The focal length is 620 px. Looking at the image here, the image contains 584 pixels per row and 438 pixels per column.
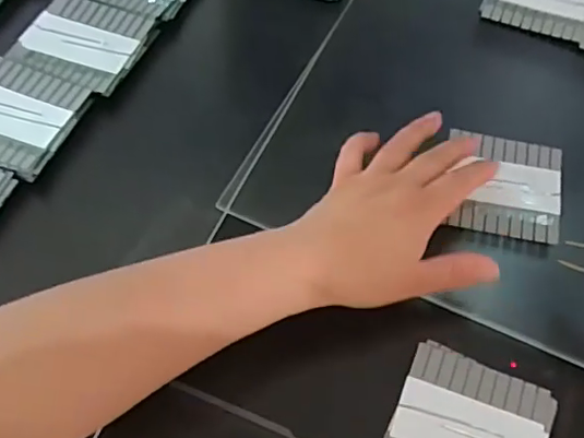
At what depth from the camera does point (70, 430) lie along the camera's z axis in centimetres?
28.5

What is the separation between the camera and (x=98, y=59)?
0.442 m

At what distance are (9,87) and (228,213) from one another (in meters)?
0.176

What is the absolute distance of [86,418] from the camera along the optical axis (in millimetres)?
290

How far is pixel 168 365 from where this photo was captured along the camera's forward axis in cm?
31.4

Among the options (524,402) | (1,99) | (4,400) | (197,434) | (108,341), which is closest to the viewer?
(4,400)

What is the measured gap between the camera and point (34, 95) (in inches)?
16.82

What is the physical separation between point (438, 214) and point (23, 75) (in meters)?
0.297

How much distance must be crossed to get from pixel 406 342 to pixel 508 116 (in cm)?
52.2

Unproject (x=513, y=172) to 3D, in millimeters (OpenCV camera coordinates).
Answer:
(147, -31, 407)

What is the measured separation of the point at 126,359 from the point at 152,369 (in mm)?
15

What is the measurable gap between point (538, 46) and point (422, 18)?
3.49 inches

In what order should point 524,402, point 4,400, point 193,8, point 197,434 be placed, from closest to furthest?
point 4,400 < point 524,402 < point 193,8 < point 197,434

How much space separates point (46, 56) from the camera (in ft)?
1.456

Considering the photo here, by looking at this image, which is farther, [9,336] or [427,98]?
[427,98]

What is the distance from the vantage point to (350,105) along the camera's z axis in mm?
439

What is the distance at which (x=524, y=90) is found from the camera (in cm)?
45.7

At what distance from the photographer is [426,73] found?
0.458 m

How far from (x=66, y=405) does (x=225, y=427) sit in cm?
63.5

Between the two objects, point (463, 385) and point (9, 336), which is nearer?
point (9, 336)

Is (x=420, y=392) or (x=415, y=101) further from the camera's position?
(x=415, y=101)

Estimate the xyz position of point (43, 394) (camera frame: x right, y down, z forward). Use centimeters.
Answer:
(-11.1, 7.9, 27.6)

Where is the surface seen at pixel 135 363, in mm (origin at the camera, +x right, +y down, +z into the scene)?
(-77, 72, 306)
